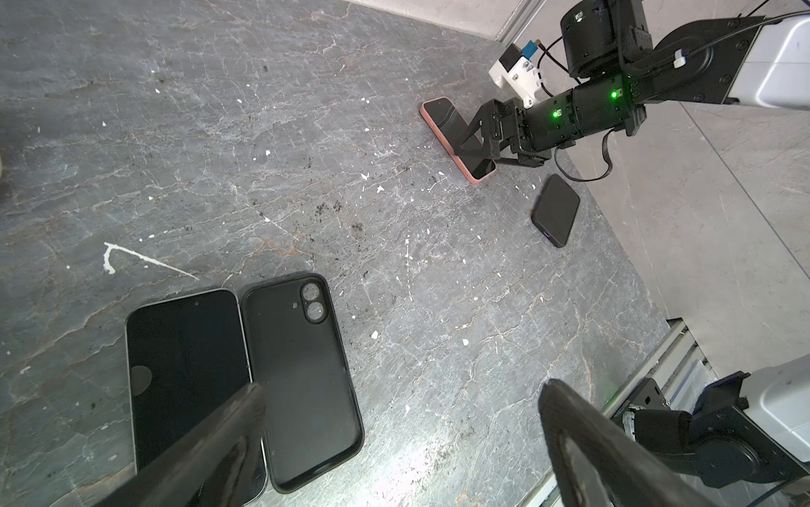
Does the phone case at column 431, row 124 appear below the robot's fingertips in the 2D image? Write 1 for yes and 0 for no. 0
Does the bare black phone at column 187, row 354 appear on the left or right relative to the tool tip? left
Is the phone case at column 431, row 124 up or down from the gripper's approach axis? up
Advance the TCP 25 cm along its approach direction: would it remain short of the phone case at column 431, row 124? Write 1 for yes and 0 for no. 1
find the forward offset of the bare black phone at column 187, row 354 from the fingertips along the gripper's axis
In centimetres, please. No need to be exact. 9
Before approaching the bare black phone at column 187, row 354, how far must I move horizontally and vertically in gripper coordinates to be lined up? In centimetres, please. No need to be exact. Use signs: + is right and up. (-17, -8)
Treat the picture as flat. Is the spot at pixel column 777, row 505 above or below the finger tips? below
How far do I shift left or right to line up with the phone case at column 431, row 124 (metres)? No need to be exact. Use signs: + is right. +0.04
